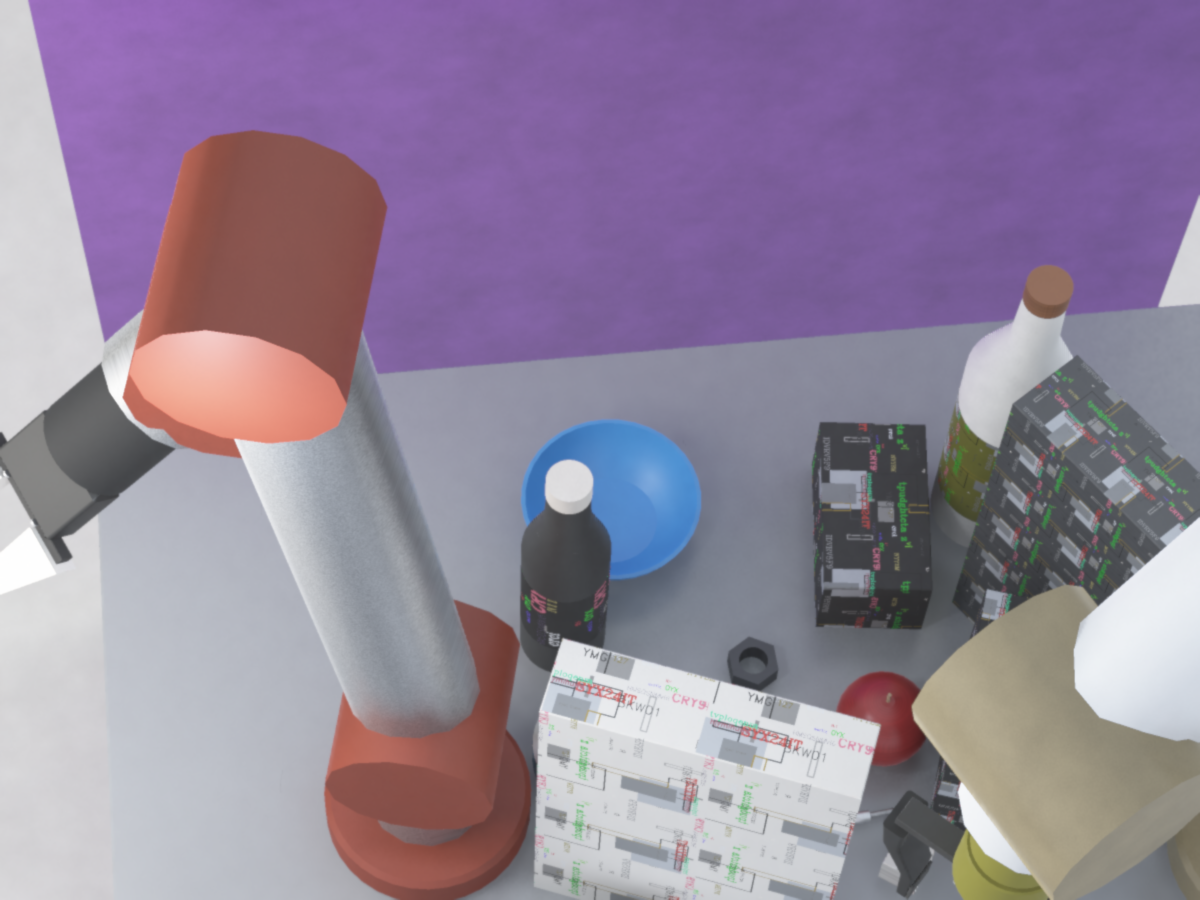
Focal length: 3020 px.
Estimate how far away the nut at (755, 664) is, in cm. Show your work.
True size ~ 3.5 cm
Endpoints: (728, 657), (777, 670)
Size in the image = sqrt((777 - 728)**2 + (670 - 657)**2) = 51 px
Distance = focal length * true size / size in the image = 3020 * 3.5 / 51 = 207.3 cm
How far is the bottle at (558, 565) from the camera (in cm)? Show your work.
True size ~ 5.8 cm
Endpoints: (521, 565), (609, 567)
Size in the image = sqrt((609 - 521)**2 + (567 - 565)**2) = 88 px
Distance = focal length * true size / size in the image = 3020 * 5.8 / 88 = 199.0 cm
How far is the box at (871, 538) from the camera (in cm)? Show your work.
True size ~ 14.4 cm
Endpoints: (869, 423), (874, 627)
Size in the image = sqrt((874 - 869)**2 + (627 - 423)**2) = 204 px
Distance = focal length * true size / size in the image = 3020 * 14.4 / 204 = 213.2 cm
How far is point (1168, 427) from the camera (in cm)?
221.7
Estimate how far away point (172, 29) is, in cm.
212.2
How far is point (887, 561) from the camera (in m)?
2.085
